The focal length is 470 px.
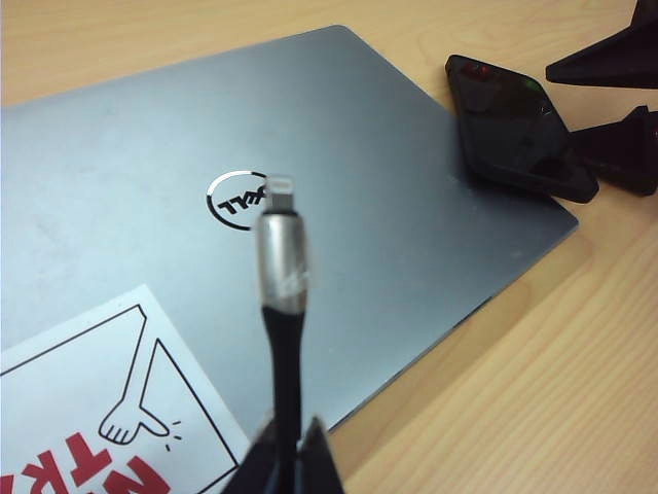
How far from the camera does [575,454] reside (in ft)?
0.70

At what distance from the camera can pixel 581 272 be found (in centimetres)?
28.2

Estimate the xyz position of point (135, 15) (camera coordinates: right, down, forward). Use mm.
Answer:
(-151, -173, 349)

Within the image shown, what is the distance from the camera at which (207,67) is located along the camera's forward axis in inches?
11.58

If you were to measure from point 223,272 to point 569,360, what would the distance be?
180mm

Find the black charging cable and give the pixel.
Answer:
[285, 355]

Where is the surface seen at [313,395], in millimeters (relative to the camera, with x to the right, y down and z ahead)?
(-10, 59, 187)

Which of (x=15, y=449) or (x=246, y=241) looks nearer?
(x=15, y=449)

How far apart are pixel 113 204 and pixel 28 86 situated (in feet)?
0.42

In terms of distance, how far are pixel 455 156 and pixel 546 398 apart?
0.15 meters

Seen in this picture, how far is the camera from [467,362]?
0.756 feet

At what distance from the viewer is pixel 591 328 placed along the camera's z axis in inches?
10.17

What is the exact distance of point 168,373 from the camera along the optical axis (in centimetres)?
18.0

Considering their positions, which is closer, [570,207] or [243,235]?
[243,235]

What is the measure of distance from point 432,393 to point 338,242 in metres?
0.09

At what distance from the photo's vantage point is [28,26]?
12.53 inches

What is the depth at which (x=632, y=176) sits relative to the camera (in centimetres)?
32.5

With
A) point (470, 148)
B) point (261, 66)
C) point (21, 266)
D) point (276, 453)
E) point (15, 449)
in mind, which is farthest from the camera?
point (261, 66)
